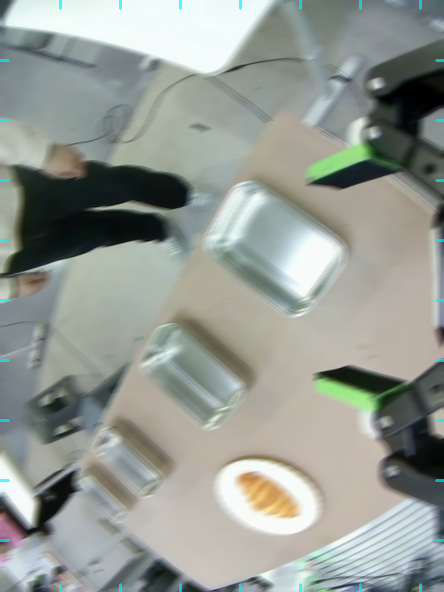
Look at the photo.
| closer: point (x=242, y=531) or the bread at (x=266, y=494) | the bread at (x=266, y=494) |
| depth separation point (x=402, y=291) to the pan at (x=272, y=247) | 73 mm |
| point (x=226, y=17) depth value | 448 mm |
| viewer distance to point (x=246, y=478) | 587 mm |
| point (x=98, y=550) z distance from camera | 2847 mm |
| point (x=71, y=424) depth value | 2252 mm |
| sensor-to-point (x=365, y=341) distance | 470 mm |
